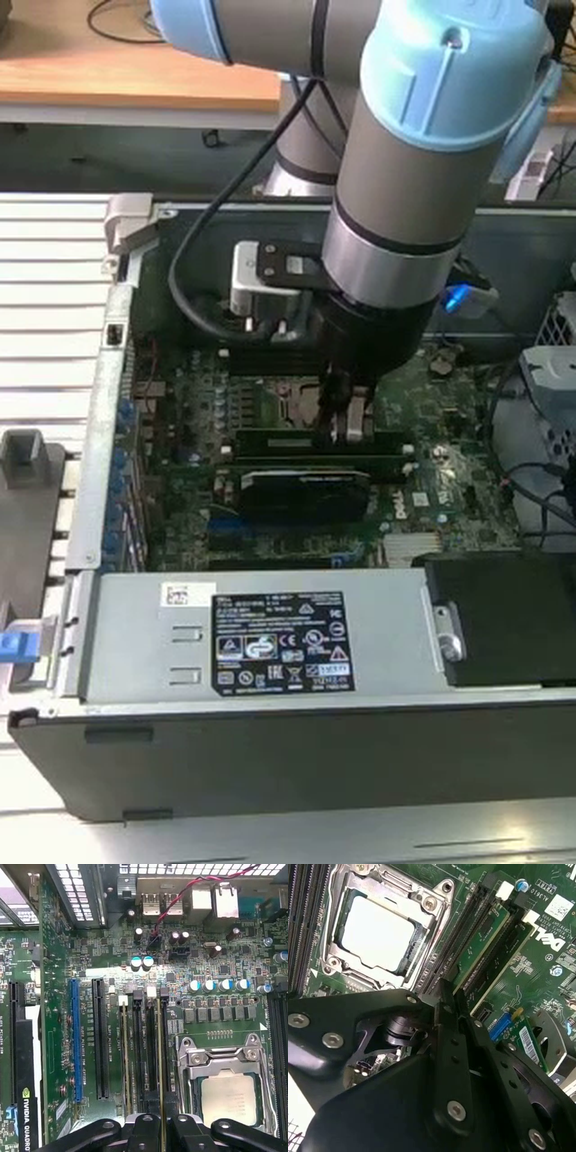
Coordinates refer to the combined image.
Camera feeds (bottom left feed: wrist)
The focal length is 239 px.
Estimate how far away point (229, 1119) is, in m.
0.10
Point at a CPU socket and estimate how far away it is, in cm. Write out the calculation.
Position in the image: (227, 1085)
Endpoints: (179, 1088), (269, 1084)
Size in the image = √((269 − 179)² + (1088 − 1084)²) = 90 px
True size ≈ 7.5 cm
Distance = focal length × true size / size in the image = 239 × 7.5 / 90 = 19.9 cm
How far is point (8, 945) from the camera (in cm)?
18.4
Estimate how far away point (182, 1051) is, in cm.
18.9
